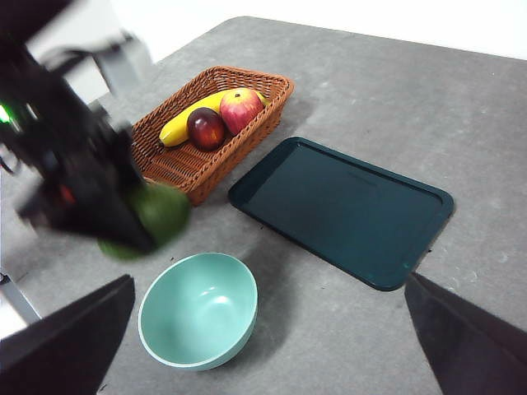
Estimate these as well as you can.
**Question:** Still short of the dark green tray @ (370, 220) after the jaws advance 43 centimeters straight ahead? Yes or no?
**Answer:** no

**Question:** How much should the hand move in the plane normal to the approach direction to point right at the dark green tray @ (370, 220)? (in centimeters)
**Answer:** Go 12.5 centimeters to the right and 12.2 centimeters down.

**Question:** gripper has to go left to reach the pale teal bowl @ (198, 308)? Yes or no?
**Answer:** yes

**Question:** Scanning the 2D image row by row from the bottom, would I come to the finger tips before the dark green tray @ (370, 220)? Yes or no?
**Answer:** Yes.

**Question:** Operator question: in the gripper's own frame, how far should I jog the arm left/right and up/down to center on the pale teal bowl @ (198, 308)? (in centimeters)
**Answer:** In gripper coordinates, pointing the fingers straight at the pale teal bowl @ (198, 308) calls for a shift of 7.9 centimeters to the left and 19.1 centimeters down.

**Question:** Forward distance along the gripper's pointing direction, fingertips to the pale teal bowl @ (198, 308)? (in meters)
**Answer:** It's 0.233 meters.

